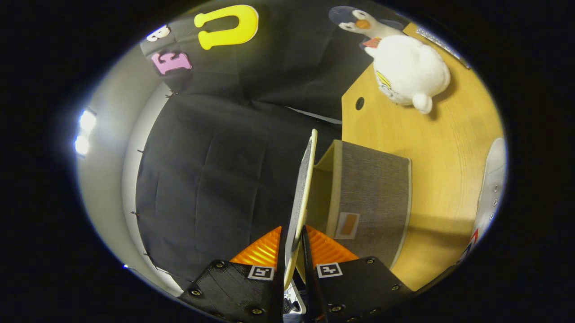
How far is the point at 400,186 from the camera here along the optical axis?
0.631 ft

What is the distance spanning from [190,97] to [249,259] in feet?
4.523

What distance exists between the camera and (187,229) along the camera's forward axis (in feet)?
2.571

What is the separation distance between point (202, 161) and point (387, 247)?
1.071m

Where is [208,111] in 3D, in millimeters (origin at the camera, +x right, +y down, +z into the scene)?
(-645, -493, 934)

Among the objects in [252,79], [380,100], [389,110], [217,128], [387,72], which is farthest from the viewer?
[217,128]

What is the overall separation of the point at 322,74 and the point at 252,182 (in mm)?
789

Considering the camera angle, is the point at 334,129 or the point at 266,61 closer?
the point at 266,61

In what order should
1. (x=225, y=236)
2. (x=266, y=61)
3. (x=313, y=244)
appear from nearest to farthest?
1. (x=313, y=244)
2. (x=266, y=61)
3. (x=225, y=236)

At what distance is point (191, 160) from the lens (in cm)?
87.9

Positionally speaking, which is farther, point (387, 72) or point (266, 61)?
point (266, 61)

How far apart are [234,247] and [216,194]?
43.4 cm

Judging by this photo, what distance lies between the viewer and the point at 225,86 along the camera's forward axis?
757mm

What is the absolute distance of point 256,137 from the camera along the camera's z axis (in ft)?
3.027

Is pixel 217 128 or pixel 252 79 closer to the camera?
pixel 252 79

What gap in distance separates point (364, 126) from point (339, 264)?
473 millimetres

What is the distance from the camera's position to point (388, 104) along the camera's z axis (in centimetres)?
30.1

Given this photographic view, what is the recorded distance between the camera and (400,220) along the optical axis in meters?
0.177

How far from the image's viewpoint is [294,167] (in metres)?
0.916

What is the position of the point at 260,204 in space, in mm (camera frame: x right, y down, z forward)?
(-195, 261, 866)

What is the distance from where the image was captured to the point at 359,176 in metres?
0.178

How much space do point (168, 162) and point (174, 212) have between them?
44.7 centimetres

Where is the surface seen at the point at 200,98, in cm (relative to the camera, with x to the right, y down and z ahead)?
(-72.9, -62.7, 88.6)
